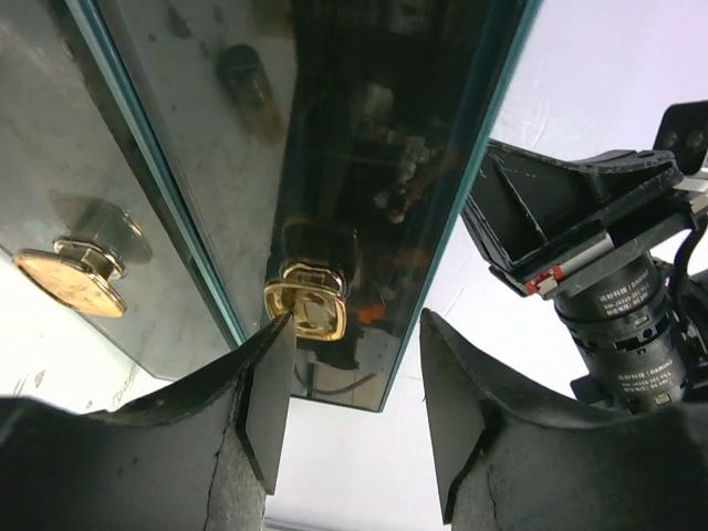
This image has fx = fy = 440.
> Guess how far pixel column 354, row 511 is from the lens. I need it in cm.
83.0 cm.
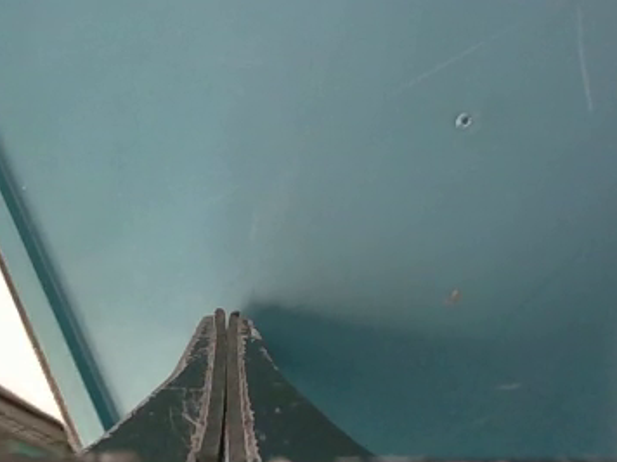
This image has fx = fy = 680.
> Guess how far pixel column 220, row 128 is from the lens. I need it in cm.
15.9 cm.
